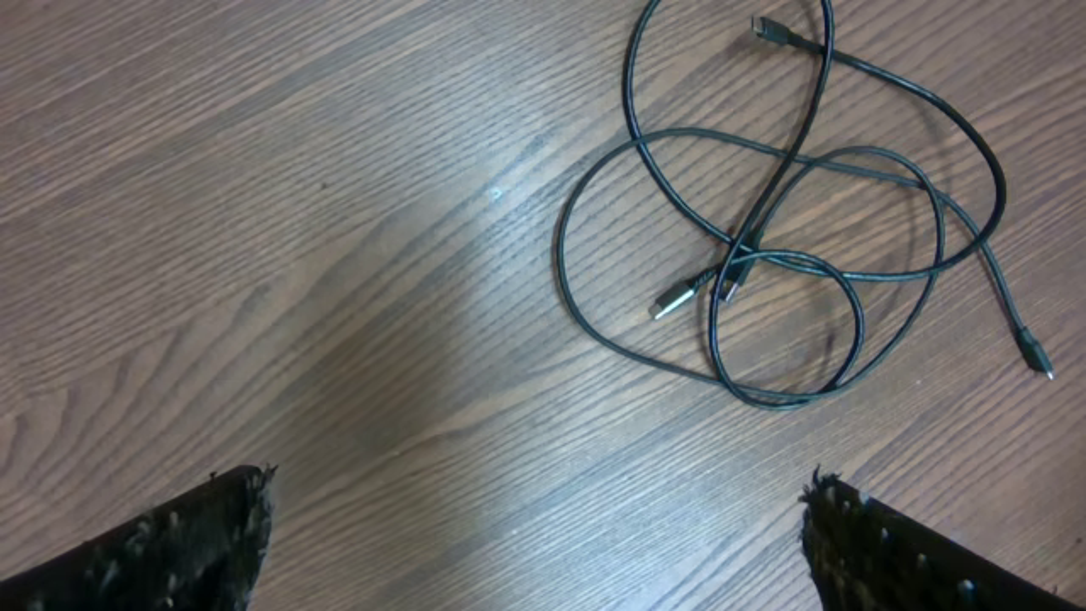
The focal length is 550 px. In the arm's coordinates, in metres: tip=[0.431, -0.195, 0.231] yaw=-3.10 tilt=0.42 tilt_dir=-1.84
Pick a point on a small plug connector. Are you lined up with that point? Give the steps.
Small plug connector: pixel (1027, 341)
Going straight down, the gripper lands at: (487, 340)
Error right in the image ≈ 0.362 m
Error up in the image ≈ 0.000 m
Image right, in the arm's axes = (cos(yaw), sin(yaw)) = (cos(-3.10), sin(-3.10)) = (-0.999, -0.042)
Image up, in the arm's axes = (-sin(yaw), cos(yaw)) = (0.042, -0.999)
Move = error right · image right + error up · image up = 0.362 · (-0.999, -0.042) + 0.000 · (0.042, -0.999) = (-0.362, -0.015) m
Target = tip + move = (0.431, -0.195) + (-0.362, -0.015) = (0.069, -0.210) m
Length of the move = √((-0.362)² + (-0.015)²) = 0.362 m
Lined up (within 0.02 m)? 0.362 ≥ 0.02, so no
